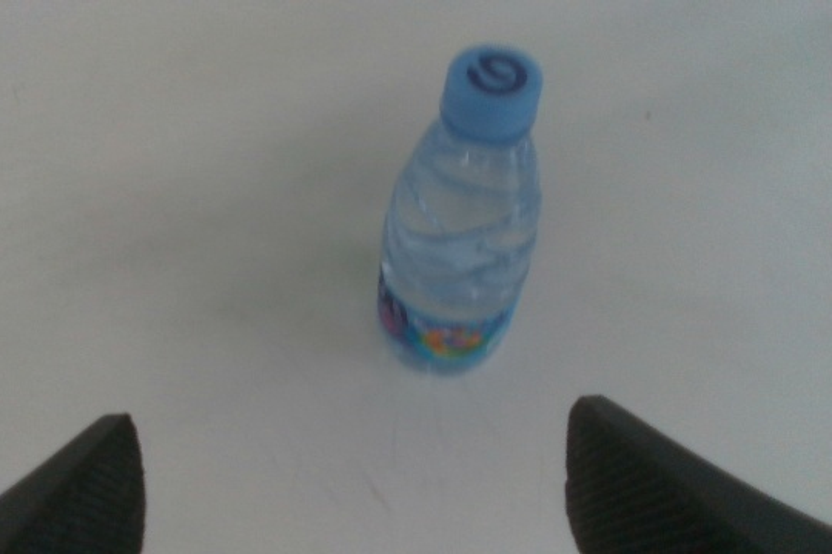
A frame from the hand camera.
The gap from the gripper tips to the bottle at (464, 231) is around 0.142 m.
